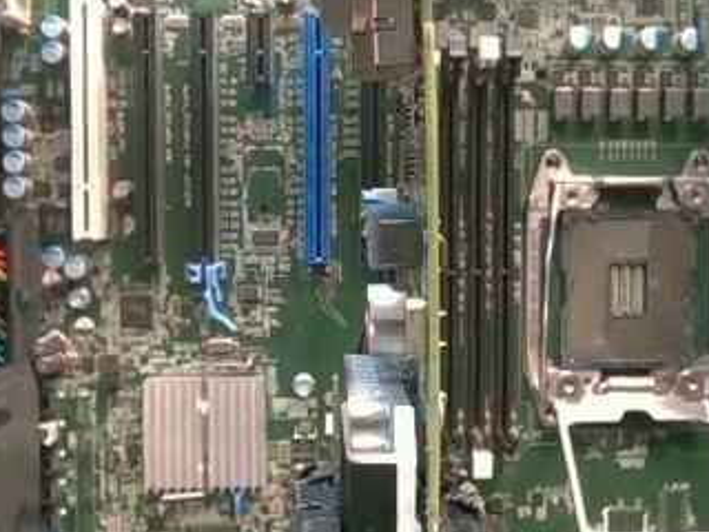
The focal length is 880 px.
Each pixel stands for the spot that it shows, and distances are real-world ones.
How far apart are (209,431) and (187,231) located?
74mm

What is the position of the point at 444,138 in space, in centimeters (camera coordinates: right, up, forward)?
(3.3, 4.7, 31.8)

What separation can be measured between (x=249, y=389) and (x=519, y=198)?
0.122 metres

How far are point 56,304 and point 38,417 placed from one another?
0.043 meters

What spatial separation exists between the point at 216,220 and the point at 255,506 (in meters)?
0.108

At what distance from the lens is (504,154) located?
0.321 m

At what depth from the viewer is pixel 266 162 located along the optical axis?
32.0 cm

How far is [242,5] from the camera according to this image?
12.45 inches

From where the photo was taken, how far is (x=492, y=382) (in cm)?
32.7

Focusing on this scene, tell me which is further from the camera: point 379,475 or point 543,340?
point 543,340

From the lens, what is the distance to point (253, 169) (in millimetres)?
320

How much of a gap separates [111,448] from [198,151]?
11.5cm

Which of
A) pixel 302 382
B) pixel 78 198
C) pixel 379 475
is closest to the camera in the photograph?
pixel 379 475

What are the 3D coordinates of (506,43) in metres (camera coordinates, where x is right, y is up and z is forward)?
(0.053, 0.078, 0.303)

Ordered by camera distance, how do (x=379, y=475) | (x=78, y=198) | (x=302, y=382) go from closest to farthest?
(x=379, y=475), (x=78, y=198), (x=302, y=382)

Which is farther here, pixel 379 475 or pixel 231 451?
pixel 231 451

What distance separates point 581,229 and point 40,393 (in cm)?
20.9

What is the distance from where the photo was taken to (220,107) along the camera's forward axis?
318 mm

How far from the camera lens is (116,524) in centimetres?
32.7

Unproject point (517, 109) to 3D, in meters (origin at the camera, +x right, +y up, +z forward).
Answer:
(0.060, 0.058, 0.323)

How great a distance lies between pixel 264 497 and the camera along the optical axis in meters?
0.329

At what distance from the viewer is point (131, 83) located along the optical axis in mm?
316
